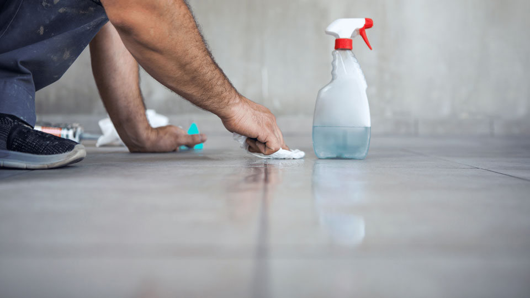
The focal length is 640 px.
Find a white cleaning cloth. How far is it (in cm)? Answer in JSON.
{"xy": [114, 134], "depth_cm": 158.1}
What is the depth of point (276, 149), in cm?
107.2
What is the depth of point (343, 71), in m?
1.088
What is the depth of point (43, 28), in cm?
102.5
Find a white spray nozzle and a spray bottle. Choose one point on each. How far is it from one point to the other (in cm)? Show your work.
White spray nozzle: at (349, 30), depth ≈ 109.1 cm
Spray bottle: at (344, 98), depth ≈ 108.2 cm
Gap in the image plane ≈ 11.7 cm
Depth gap = 109.1 − 108.2 = 0.9 cm
Distance = √(gap in the image plane² + depth gap²) = √(11.7² + 0.9²) = 11.7 cm
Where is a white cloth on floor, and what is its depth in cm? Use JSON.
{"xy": [273, 155], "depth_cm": 110.0}
